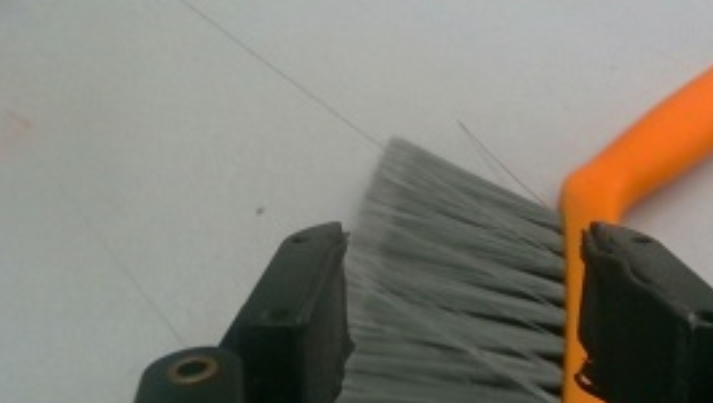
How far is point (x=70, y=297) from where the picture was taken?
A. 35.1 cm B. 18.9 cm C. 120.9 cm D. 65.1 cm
B.

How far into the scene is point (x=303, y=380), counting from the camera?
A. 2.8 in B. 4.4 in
A.

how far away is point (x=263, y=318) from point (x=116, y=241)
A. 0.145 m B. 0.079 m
A.

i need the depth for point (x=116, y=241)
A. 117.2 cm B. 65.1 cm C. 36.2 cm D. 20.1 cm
D.

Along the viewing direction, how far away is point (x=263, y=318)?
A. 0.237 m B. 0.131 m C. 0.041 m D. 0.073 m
D.

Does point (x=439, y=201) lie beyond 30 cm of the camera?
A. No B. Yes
A.

